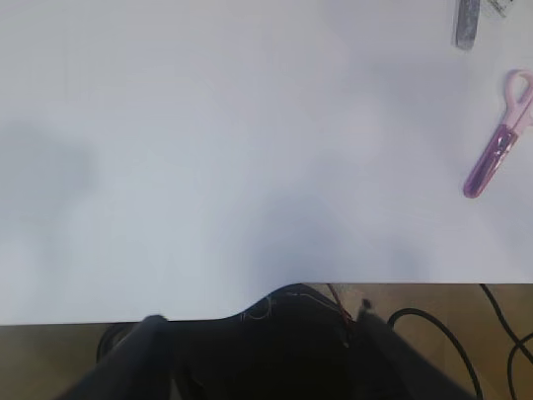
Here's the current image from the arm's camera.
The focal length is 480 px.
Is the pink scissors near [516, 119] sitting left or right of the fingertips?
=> right
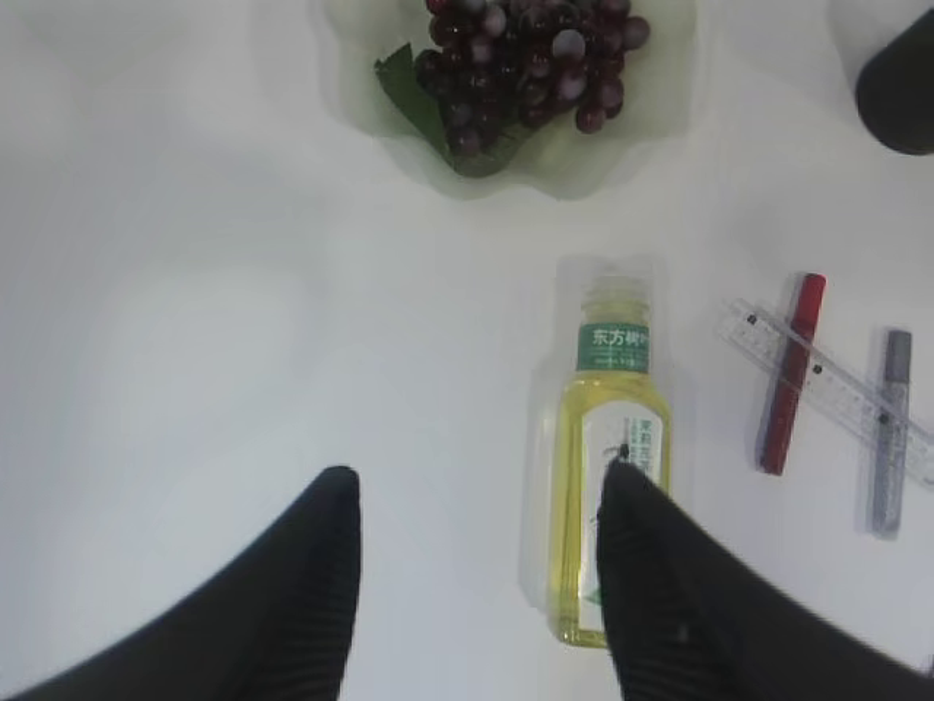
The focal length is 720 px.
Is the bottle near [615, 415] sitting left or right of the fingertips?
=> right
